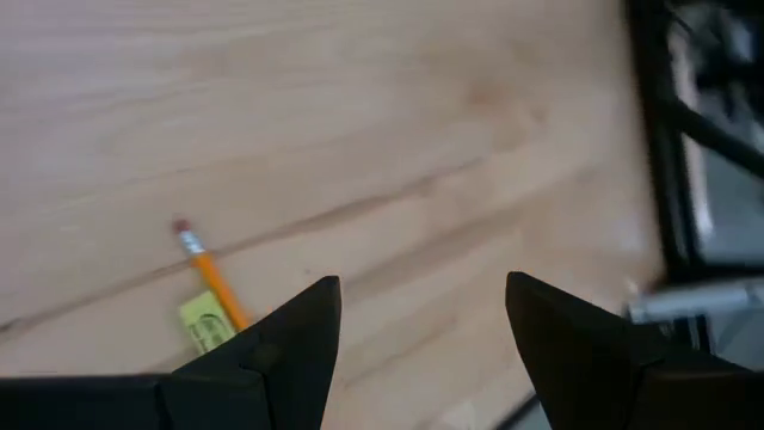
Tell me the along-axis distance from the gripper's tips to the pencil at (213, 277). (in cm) 9.4 cm.
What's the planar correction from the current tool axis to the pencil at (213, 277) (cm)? Move the gripper 10.7 cm to the left and 4.9 cm down.
